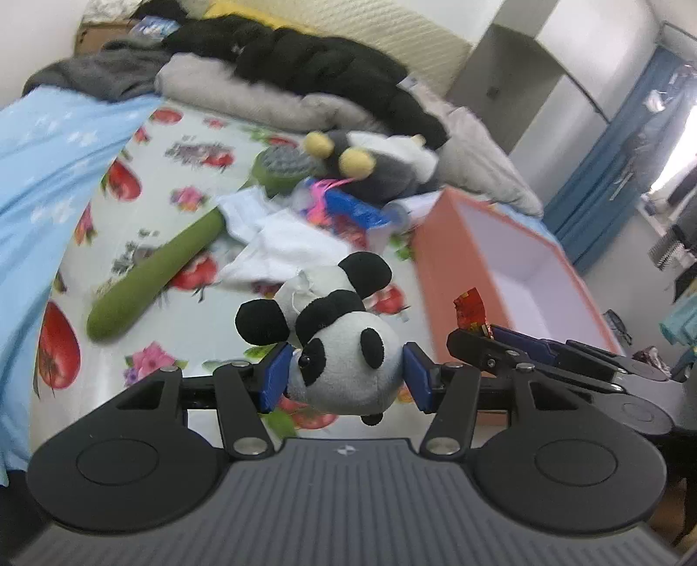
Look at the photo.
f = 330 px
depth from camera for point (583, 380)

121 millimetres

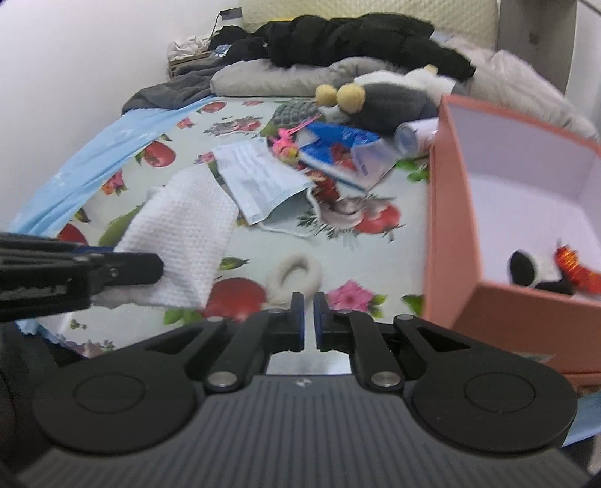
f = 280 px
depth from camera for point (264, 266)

284 millimetres

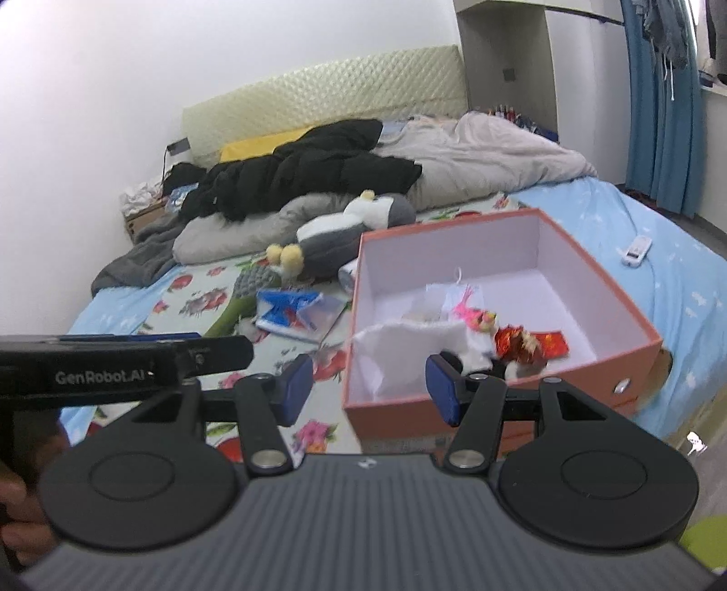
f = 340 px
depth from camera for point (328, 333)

539 millimetres

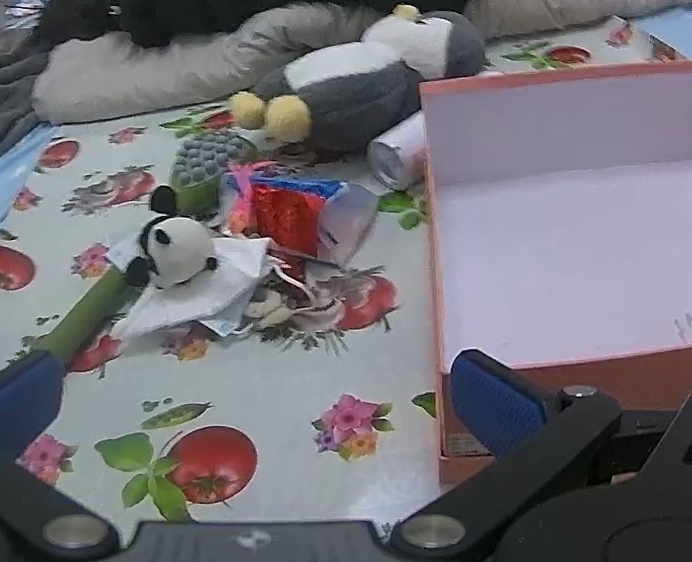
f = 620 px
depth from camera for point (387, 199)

635 millimetres

